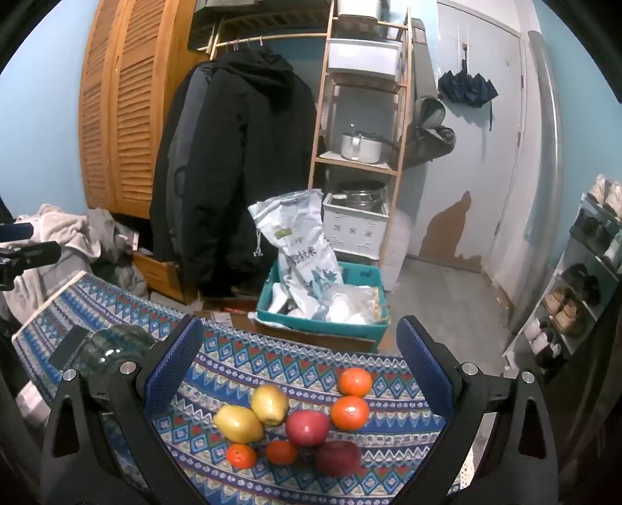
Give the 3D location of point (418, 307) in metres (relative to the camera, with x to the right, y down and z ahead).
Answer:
(0.644, 0.306, 1.173)

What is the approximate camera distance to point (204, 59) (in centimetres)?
66.2

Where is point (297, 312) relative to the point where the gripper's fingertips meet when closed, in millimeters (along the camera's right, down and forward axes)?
(-10, 132, 523)

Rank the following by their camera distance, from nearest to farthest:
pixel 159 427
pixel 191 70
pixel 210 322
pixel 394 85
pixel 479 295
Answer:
pixel 159 427 → pixel 210 322 → pixel 191 70 → pixel 394 85 → pixel 479 295

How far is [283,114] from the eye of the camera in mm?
747

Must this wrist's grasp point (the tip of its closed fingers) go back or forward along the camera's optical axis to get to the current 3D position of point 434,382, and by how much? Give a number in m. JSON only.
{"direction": "back", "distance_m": 0.059}

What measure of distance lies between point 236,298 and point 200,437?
659 millimetres

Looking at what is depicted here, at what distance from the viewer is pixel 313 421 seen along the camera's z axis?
0.30 metres

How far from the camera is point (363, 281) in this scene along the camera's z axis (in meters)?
0.80

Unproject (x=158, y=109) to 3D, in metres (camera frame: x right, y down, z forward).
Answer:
(-0.493, -0.492, 0.615)

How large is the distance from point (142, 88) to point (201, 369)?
947 mm

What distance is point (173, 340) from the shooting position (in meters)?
0.08

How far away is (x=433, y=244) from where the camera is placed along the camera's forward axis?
154.1 cm

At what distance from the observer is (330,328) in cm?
59.0

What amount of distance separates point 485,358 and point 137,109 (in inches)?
73.95

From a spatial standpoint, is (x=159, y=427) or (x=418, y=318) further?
(x=418, y=318)

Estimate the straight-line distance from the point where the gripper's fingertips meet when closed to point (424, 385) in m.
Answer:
0.07

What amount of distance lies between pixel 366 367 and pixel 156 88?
1041 millimetres

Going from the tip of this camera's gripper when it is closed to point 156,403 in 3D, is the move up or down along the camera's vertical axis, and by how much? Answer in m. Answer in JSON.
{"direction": "down", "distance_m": 0.017}

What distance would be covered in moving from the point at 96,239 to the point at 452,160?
194.5cm

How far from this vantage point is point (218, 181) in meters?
0.61

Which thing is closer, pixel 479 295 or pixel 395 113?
pixel 395 113

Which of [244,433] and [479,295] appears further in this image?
[479,295]

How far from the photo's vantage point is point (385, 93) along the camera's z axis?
81.7cm

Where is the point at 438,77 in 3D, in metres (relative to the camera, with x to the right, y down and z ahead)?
(0.841, -1.068, 0.994)

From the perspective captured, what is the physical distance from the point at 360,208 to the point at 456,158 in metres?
0.98

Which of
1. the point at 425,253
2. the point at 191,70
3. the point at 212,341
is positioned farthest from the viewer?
the point at 425,253
